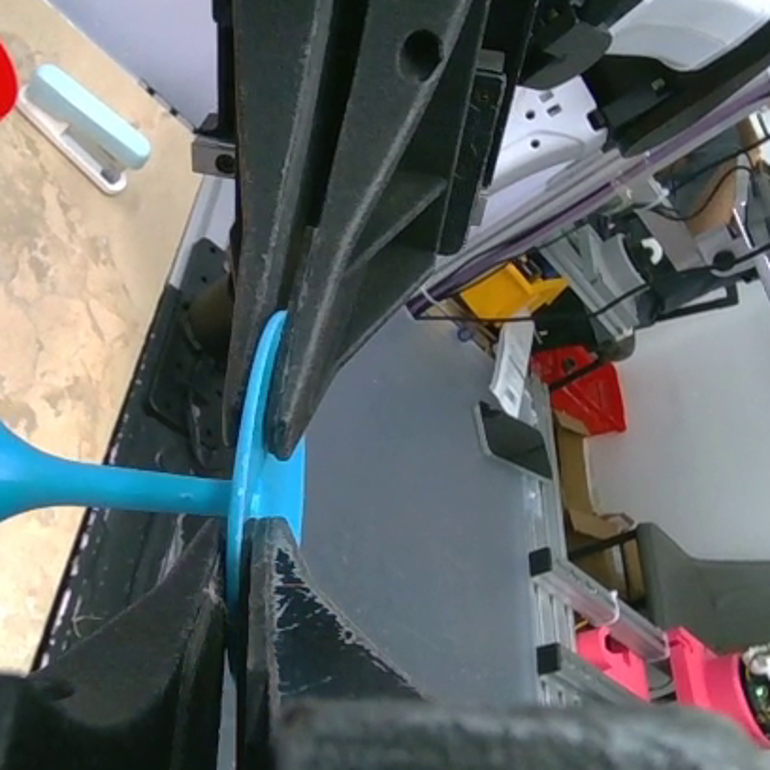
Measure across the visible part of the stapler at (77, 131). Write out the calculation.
Physical span ≈ 5.0 cm
Edges: (62, 150), (103, 102)
Span in the image = sqrt((103 - 62)^2 + (150 - 102)^2) = 63 px
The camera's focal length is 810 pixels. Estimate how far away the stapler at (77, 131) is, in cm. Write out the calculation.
Depth = focal length * physical span / span in the image = 810 * 5.0 / 63 = 64.3 cm
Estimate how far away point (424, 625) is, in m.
0.71
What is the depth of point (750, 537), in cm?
251.7
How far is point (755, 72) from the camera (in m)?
0.46
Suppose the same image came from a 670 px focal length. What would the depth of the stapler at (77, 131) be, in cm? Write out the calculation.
Depth = focal length * physical span / span in the image = 670 * 5.0 / 63 = 53.2 cm
